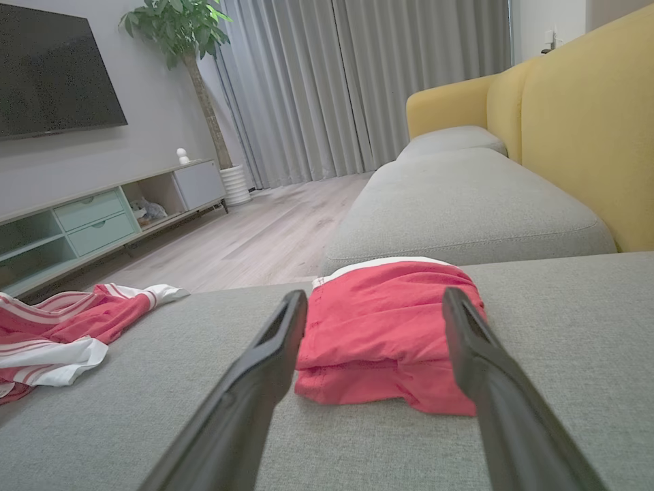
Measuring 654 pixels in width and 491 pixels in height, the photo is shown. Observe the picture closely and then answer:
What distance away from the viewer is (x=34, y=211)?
1.909 meters

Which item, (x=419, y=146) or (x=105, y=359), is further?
(x=419, y=146)

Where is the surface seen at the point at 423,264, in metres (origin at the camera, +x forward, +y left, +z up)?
(0.321, -0.094, -0.019)

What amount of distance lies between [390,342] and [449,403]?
0.055 metres

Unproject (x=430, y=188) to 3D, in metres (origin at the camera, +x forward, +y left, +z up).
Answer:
(0.864, -0.271, 0.149)

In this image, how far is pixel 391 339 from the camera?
0.230m

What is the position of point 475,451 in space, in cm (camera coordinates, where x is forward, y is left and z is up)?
(18.6, -9.0, -12.6)

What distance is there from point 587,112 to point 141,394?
92.7cm

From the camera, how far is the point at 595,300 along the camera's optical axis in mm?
288

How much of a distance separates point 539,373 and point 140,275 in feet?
7.409

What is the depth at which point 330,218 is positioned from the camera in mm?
2290

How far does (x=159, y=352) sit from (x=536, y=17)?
2766 mm

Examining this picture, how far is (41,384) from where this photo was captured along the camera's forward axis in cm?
37.7

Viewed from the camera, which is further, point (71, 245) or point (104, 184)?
point (104, 184)

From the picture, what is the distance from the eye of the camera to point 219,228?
110.77 inches

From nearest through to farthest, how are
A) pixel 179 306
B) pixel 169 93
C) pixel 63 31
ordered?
1. pixel 179 306
2. pixel 63 31
3. pixel 169 93

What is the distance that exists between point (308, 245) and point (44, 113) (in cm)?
183.7

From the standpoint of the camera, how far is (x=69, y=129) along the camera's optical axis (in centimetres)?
238.0

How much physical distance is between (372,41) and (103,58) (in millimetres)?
2265

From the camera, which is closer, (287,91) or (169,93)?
(169,93)

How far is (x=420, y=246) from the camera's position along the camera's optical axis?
0.625 m

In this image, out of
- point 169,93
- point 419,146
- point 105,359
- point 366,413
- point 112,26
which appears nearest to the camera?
point 366,413

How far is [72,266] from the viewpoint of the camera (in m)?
2.011
